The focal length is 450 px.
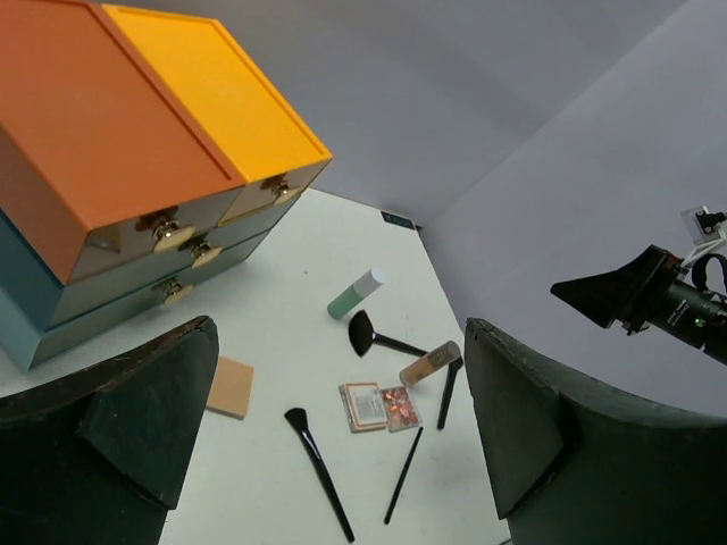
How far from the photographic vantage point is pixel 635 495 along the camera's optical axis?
59mm

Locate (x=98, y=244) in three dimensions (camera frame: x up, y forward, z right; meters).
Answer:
(0.023, 0.318, -0.184)

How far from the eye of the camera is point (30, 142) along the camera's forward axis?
0.301 m

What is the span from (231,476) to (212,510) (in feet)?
0.132

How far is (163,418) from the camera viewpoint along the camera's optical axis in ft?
0.356

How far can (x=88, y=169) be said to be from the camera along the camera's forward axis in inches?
12.57

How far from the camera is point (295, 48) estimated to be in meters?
0.655

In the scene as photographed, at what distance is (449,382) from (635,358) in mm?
327

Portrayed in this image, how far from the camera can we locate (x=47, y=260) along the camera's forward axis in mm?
326

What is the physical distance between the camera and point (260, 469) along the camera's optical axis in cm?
52.5

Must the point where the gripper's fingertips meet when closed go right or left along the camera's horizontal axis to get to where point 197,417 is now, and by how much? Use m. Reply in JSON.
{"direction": "left", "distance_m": 0.041}

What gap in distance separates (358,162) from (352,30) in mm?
281

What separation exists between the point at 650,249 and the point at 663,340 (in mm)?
392

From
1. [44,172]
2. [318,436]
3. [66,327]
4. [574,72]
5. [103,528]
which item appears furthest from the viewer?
[574,72]

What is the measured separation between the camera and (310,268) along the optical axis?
0.781 m

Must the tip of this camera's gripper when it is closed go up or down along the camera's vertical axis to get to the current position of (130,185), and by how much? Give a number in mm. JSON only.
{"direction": "up", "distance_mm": 86}

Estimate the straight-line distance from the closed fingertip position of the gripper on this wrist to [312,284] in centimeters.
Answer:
61.5

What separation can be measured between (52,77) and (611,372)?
2.957 feet

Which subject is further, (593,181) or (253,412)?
(593,181)

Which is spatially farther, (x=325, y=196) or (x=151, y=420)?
(x=325, y=196)

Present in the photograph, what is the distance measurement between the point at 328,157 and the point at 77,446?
50.2 cm

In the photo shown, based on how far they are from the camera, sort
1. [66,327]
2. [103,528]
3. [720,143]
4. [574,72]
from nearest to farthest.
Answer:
[103,528], [66,327], [720,143], [574,72]

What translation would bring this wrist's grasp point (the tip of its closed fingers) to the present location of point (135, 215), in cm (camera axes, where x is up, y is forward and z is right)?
(6.2, 17.3, -15.4)

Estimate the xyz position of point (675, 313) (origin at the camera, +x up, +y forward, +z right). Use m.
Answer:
(-0.039, 0.458, 0.333)

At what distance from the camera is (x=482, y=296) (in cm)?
102.0

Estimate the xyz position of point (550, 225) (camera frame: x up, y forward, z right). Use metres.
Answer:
(0.107, 0.920, 0.405)

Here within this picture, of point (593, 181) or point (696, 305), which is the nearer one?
point (696, 305)
